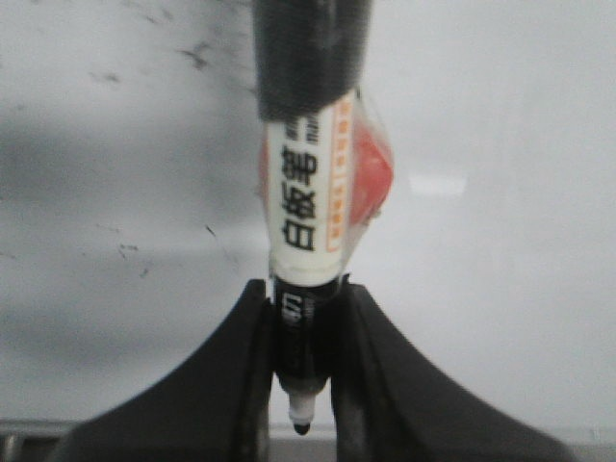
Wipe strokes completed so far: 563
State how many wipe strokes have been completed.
563 wipe strokes have been completed.

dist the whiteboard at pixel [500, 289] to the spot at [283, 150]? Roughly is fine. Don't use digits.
One hundred fifty millimetres

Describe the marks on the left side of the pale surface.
small dark smudges

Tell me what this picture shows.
A marker with a white label and an exposed dark tip is held by dark gripper fingers in front of a pale, smudged surface.

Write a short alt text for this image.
A gripper holds a marker tip-down against a smudged white surface.

